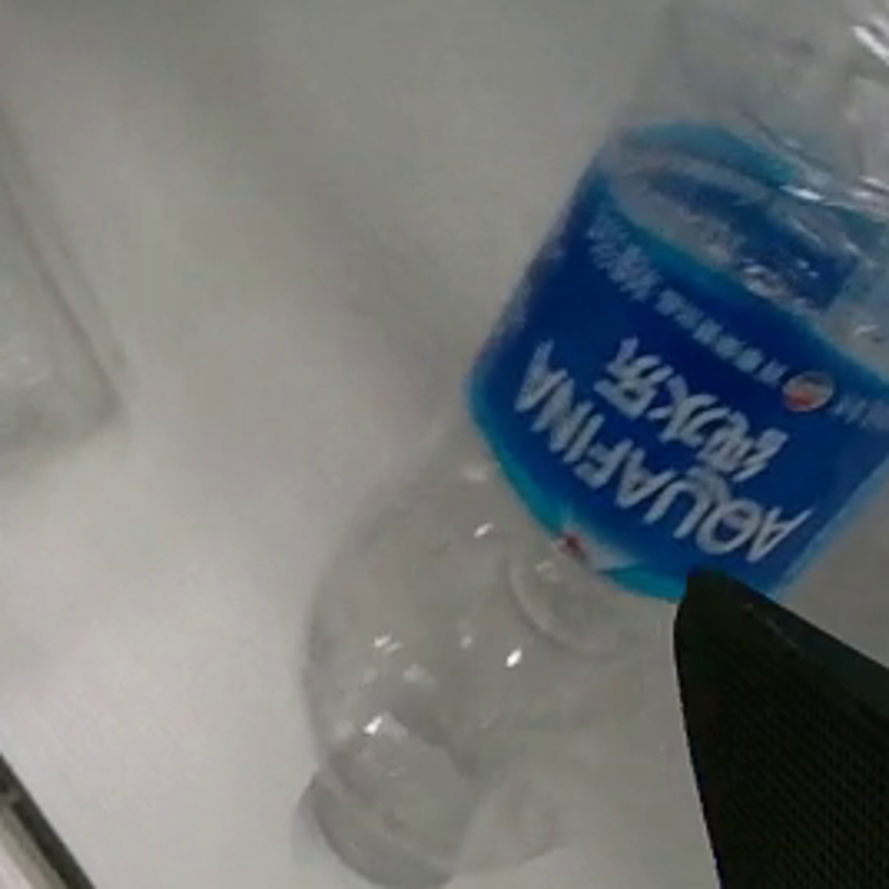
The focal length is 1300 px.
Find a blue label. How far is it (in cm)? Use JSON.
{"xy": [678, 416], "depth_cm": 15.9}
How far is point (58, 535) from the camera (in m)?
0.330
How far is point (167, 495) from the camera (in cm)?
30.2
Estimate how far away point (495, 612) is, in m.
0.259
